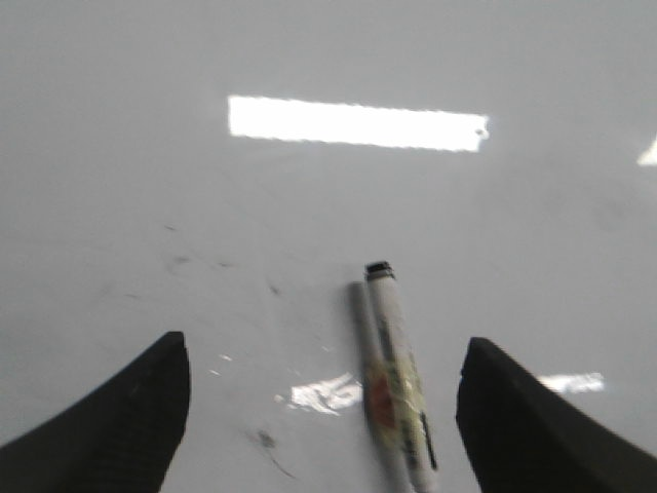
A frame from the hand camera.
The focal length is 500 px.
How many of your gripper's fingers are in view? Two of my gripper's fingers are in view.
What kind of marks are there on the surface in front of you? The surface has scattered dark smudges and scuffs.
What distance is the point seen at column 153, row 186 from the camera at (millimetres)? 258
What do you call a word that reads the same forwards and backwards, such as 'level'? A word that reads the same in both directions is called a palindrome.
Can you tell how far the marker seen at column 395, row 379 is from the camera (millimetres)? 258
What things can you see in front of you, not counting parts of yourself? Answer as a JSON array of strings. ["pale marker with a dark end", "glossy grey surface"]
